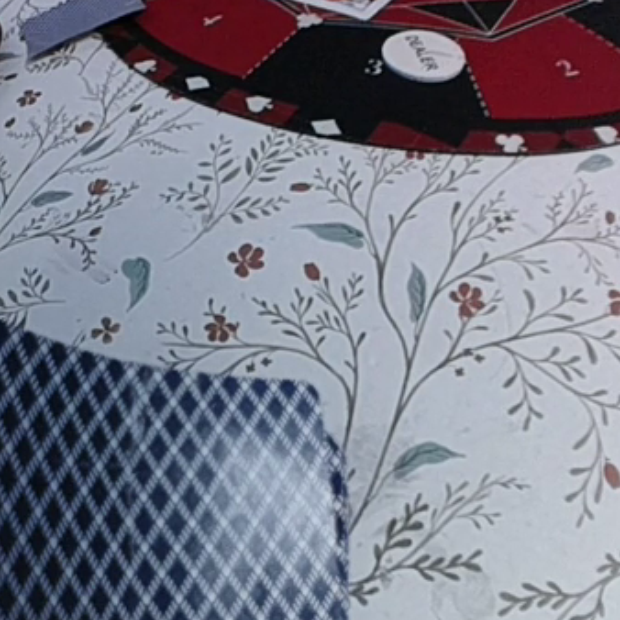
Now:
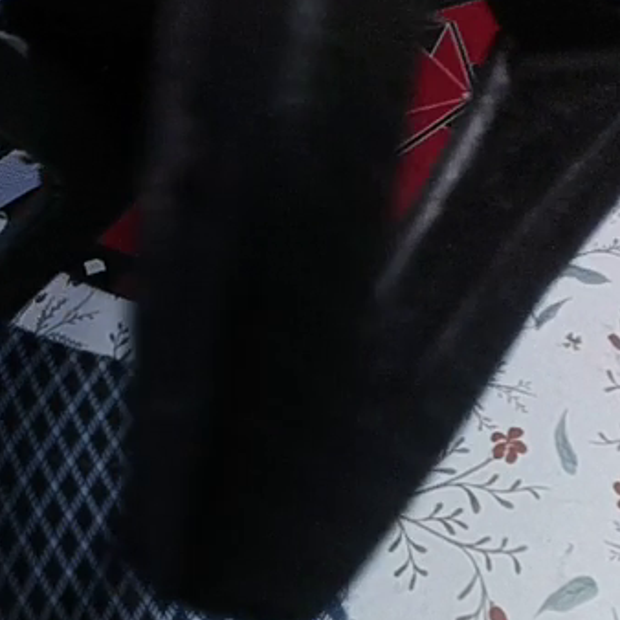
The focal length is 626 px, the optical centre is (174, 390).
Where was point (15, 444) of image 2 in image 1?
moved
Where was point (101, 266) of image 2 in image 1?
[205, 83]
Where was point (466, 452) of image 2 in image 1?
[584, 302]
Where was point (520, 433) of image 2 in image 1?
out of view
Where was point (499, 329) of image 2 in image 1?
moved
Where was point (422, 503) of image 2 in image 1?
[539, 344]
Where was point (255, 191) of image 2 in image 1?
moved
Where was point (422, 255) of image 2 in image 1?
moved
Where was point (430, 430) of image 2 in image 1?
moved
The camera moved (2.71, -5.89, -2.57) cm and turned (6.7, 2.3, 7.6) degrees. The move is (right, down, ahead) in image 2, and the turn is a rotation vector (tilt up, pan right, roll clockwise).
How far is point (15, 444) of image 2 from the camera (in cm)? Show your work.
Match in image 1: it moved, so can't triangulate
Estimated depth ≈ 6.5 cm
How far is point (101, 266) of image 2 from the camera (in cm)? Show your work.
Match in image 1: (205, 83)
Lens distortion: too large to triangulate
Estimated depth ≈ 36.6 cm
